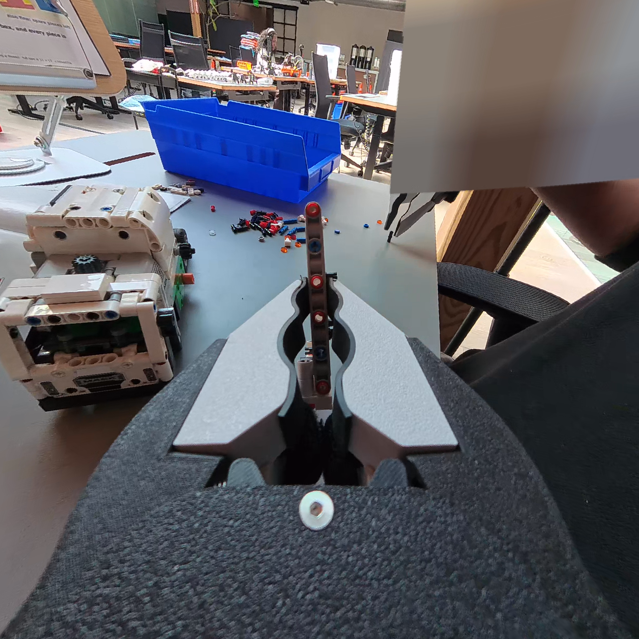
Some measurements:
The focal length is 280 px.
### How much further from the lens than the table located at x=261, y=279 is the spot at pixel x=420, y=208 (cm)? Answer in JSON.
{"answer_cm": 5.8}

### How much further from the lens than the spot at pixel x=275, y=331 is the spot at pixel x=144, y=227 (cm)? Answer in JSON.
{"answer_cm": 7.7}

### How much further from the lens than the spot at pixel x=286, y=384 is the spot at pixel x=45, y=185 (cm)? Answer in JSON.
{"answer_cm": 31.0}

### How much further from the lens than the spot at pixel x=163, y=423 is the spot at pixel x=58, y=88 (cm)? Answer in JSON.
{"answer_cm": 30.0}

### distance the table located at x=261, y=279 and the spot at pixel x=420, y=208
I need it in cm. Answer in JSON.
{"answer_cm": 22.8}

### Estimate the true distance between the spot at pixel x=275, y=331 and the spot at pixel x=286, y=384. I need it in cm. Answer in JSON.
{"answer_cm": 2.6}

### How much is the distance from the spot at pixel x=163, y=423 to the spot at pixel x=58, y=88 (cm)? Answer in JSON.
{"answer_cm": 54.1}

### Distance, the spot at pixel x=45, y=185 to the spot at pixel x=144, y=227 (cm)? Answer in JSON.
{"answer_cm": 36.6}

